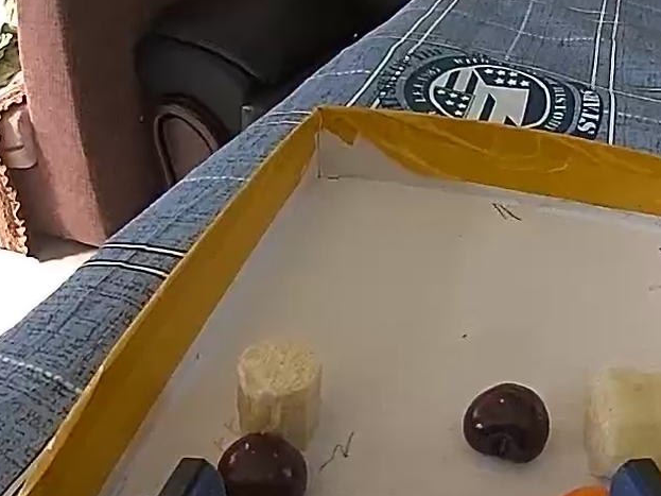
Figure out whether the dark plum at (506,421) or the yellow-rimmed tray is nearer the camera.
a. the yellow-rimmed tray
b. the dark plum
b.
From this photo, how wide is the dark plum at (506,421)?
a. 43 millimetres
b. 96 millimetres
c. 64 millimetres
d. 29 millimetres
d.
